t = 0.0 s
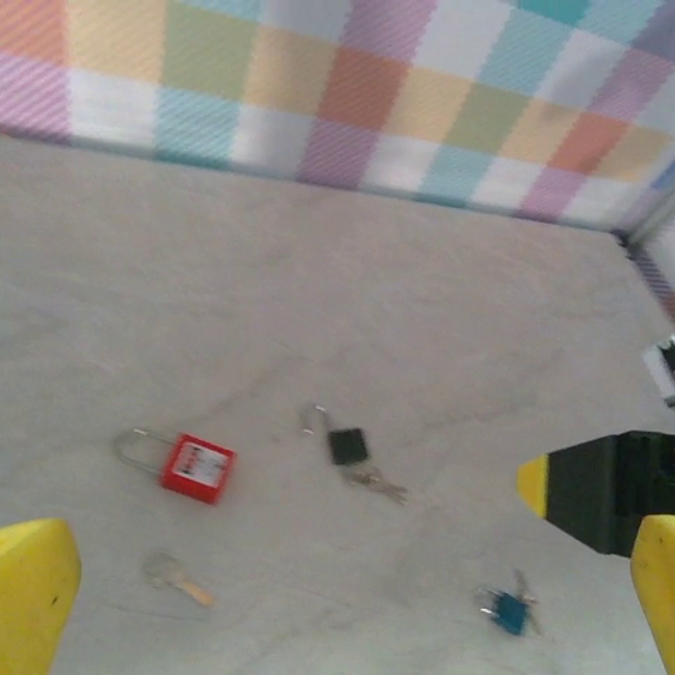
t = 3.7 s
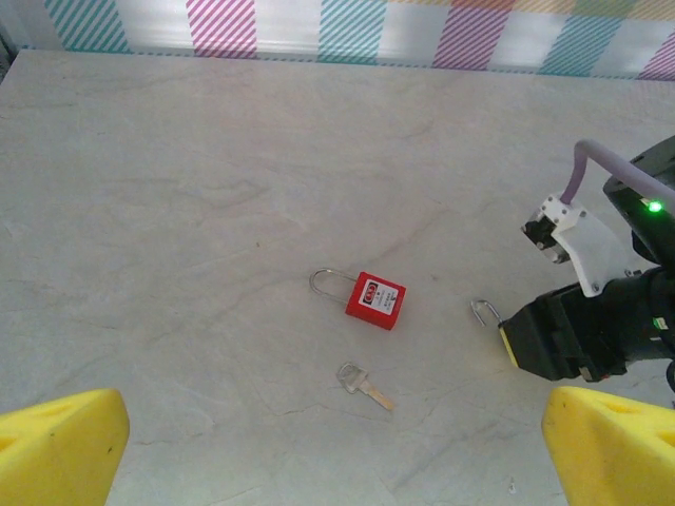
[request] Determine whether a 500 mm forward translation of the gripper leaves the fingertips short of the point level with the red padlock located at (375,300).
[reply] No.
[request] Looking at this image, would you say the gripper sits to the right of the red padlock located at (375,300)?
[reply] No.
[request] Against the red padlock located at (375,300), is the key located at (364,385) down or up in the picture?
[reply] Down.
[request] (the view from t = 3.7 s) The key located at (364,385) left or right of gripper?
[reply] Right.
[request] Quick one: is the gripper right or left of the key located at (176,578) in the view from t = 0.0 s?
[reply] Right.
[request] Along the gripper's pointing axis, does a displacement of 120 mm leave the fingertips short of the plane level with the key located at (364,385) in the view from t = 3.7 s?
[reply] Yes.
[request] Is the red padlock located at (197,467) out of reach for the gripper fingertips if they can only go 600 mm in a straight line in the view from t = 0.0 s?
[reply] No.
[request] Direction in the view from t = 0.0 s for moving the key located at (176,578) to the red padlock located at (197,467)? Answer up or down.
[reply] Up.
